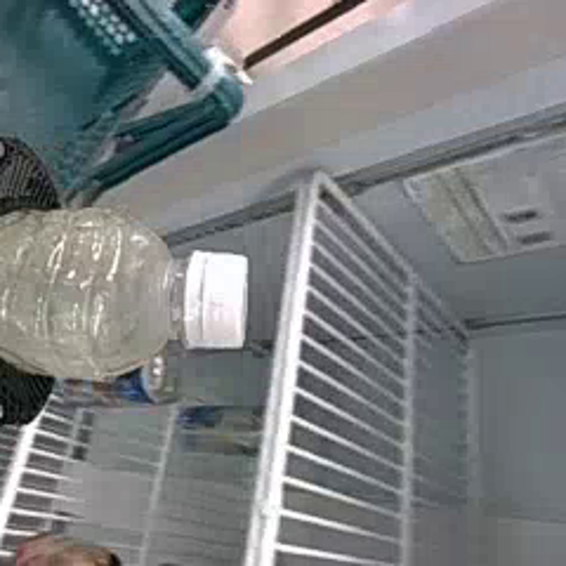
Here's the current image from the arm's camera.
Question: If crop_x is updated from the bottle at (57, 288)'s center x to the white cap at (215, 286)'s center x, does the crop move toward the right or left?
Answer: Right

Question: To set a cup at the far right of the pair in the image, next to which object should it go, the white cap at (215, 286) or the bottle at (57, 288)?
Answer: The white cap

